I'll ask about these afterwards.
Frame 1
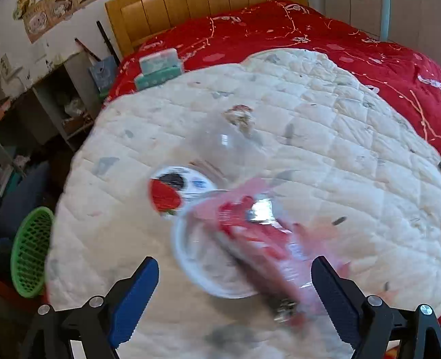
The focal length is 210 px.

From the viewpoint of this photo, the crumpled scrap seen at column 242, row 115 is 284 mm away.
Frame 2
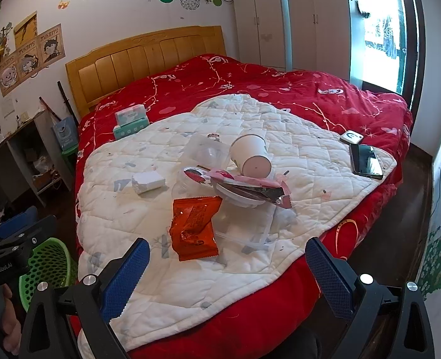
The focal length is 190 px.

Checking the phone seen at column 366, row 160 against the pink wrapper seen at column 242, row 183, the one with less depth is the pink wrapper.
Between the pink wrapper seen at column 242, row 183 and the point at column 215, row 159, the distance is 169 mm.
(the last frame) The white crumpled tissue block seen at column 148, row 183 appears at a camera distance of 367 mm.
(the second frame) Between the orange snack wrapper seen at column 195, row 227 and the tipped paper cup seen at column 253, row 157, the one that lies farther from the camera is the tipped paper cup.
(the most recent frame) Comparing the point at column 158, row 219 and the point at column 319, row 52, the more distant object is the point at column 319, row 52.
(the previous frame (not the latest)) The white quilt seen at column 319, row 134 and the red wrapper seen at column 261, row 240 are 229 mm apart.
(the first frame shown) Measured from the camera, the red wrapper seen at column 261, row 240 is 148 mm away.
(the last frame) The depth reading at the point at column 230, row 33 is 1968 mm.
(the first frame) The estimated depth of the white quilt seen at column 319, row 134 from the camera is 300 mm.
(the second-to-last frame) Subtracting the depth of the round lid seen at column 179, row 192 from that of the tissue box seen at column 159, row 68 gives 374 mm.
